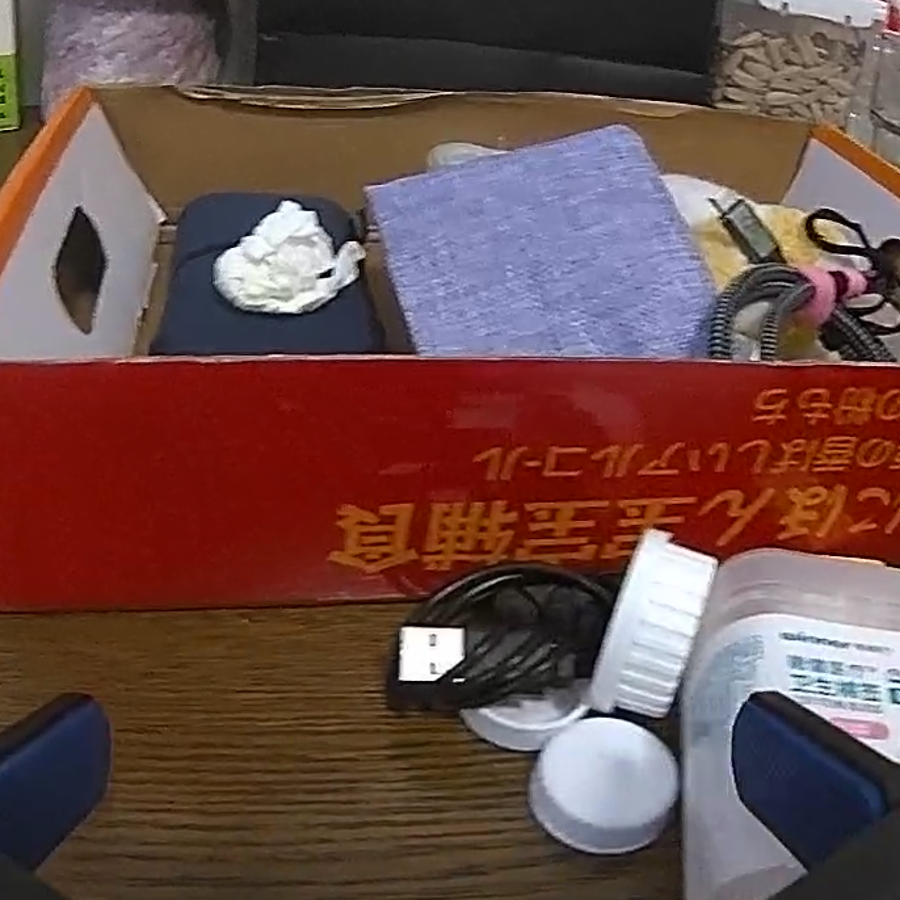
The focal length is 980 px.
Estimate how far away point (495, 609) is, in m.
0.212
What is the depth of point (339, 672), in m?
0.220
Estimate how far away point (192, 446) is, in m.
0.198
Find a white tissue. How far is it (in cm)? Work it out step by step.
Pixel: (287, 265)
Endpoints: (238, 307), (325, 235)
Size in pixels = √((325 - 238)² + (307 - 235)²) = 113 px
True size ≈ 3.5 cm
Depth = focal length × true size / size in pixels = 980 × 3.5 / 113 = 30.4 cm
